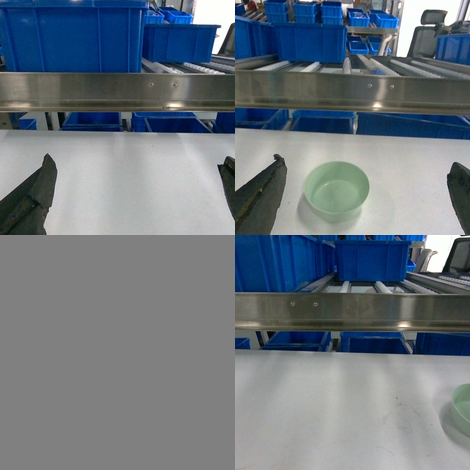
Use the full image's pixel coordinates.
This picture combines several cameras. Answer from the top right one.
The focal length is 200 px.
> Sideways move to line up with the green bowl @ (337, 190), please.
3.9 cm to the left
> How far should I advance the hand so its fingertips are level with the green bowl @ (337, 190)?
roughly 19.9 cm
